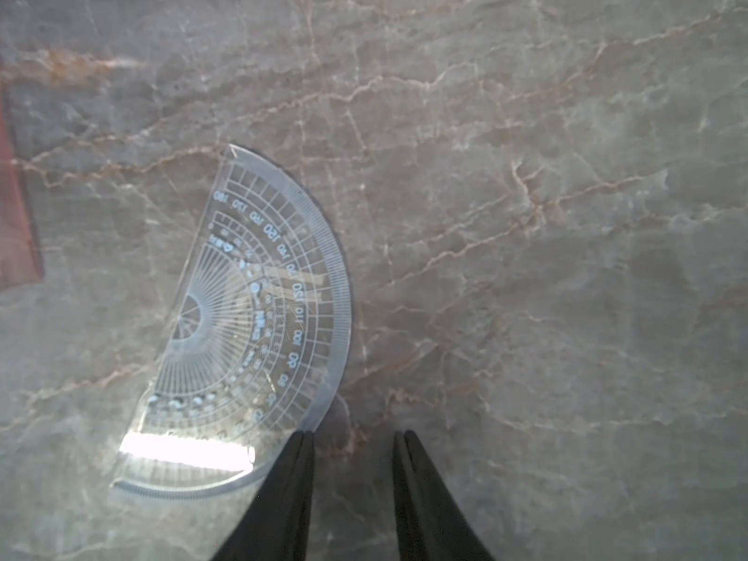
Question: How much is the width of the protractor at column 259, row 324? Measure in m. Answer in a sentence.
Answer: It's about 0.057 m across.

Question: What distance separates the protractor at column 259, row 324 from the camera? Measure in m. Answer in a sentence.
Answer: The camera is 0.101 m from the protractor at column 259, row 324.

